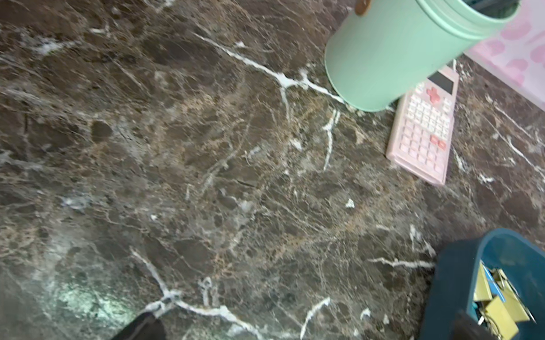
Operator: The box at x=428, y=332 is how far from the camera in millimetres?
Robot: Roughly 274 mm.
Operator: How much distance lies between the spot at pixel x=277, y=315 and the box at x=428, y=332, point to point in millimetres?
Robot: Roughly 148 mm.
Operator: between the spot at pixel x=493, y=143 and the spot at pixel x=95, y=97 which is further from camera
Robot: The spot at pixel x=493, y=143.
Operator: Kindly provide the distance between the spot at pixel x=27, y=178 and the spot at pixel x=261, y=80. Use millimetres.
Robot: Roughly 206 mm.
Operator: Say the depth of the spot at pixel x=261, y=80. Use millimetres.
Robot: Roughly 313 mm.
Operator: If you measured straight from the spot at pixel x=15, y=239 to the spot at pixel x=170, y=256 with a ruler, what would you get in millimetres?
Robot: Roughly 103 mm.
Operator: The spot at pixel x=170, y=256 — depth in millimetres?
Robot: Roughly 254 mm.
